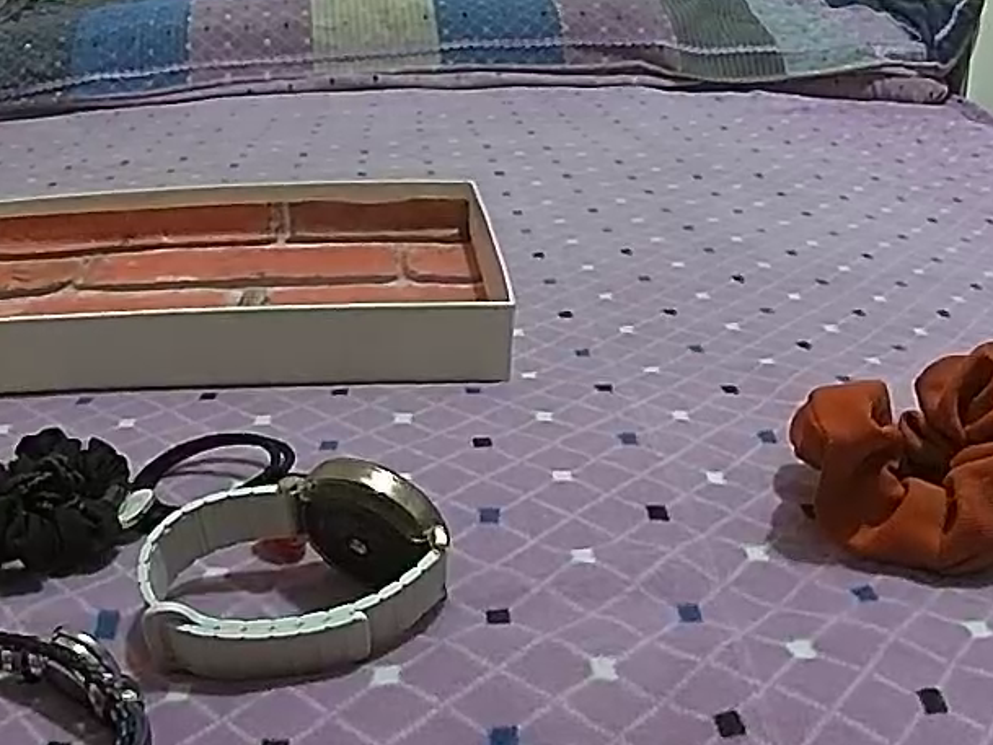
distance from the orange scrunchie located at x=936, y=486 to the white-strap watch located at x=357, y=515: 0.171 m
camera range to the orange scrunchie: 0.282 m
camera depth of the white-strap watch: 0.261 m
the white-strap watch len: 0.080 m
